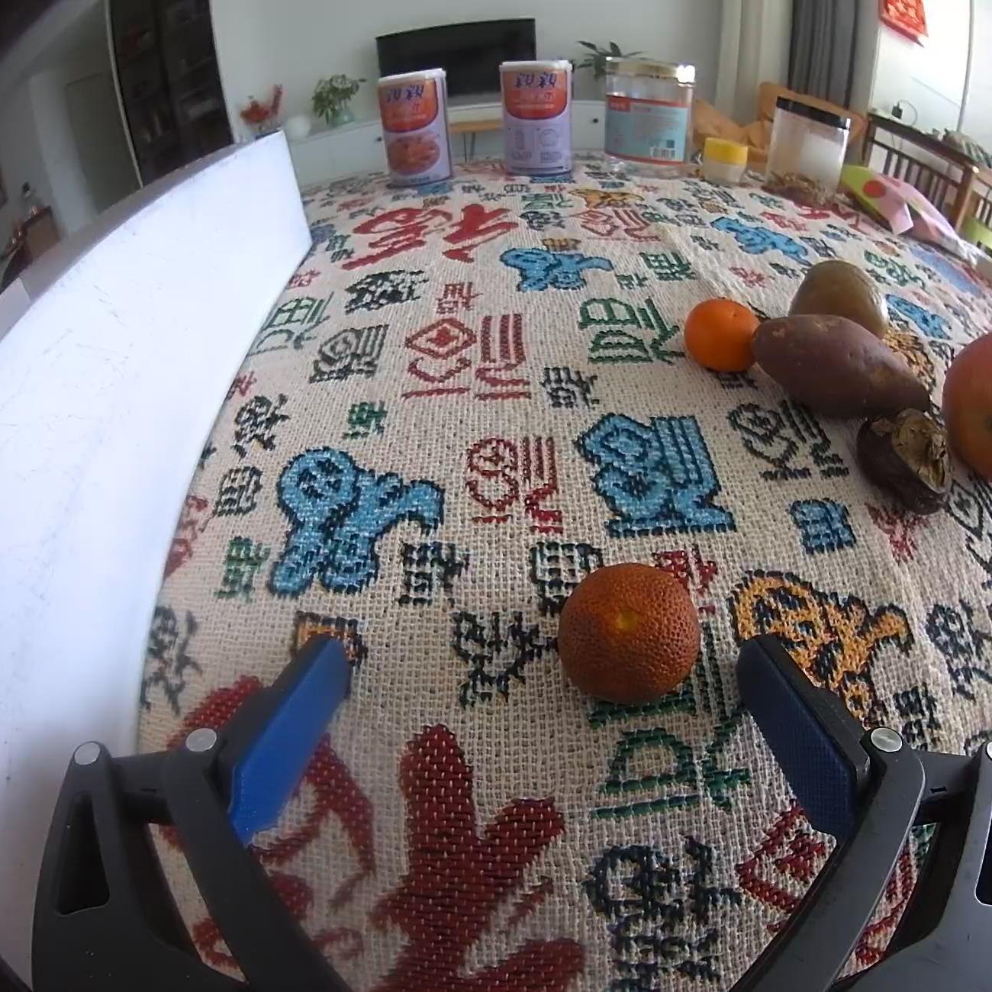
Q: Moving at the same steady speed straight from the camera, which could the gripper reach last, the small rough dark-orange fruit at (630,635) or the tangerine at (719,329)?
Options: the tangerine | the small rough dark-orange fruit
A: the tangerine
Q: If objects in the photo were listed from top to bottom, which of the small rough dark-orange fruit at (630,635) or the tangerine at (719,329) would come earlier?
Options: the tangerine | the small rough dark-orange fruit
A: the tangerine
